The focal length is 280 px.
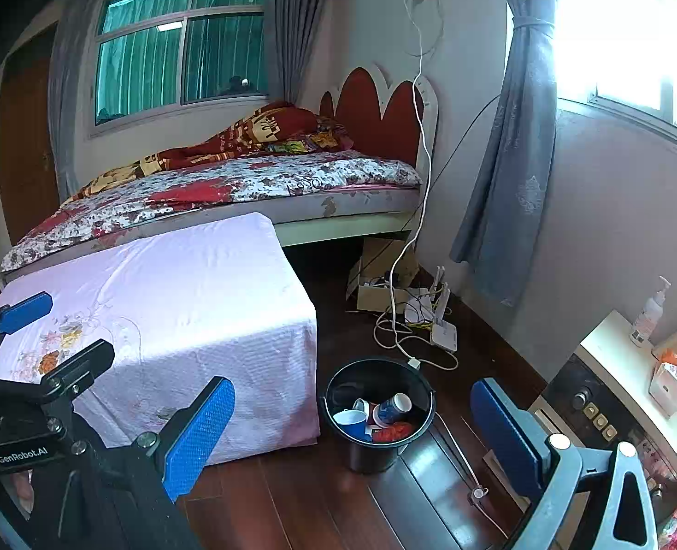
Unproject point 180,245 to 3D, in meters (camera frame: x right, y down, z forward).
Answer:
(-0.439, -0.088, 0.700)

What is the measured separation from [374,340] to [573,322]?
2.357ft

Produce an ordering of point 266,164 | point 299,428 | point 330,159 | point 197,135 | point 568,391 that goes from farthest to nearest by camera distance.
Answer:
point 197,135 > point 330,159 > point 266,164 > point 299,428 > point 568,391

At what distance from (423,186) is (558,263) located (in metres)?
0.68

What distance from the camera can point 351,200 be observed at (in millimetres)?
1086

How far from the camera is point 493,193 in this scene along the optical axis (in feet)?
2.36

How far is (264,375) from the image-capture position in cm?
50.0

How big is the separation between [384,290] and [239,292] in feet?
2.33

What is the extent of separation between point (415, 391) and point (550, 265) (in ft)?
1.93

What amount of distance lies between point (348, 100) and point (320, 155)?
0.51 meters

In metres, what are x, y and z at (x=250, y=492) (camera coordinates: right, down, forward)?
(-0.230, 0.538, 0.534)

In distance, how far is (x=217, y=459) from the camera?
566 millimetres

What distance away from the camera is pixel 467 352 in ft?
3.23

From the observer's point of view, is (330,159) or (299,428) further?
(330,159)

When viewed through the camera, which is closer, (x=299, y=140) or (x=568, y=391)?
(x=568, y=391)

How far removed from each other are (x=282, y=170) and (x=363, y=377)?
2.893 ft

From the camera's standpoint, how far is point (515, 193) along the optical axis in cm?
63.9

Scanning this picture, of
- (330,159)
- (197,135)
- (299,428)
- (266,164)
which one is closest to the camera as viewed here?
(299,428)

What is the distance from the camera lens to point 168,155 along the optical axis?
1451 millimetres

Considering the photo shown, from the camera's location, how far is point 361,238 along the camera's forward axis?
135.9 centimetres

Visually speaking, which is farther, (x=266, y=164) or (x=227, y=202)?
(x=266, y=164)

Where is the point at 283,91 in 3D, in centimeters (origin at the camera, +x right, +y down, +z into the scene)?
(-45.6, -149.8, 192.2)

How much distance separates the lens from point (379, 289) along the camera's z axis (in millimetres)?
1123
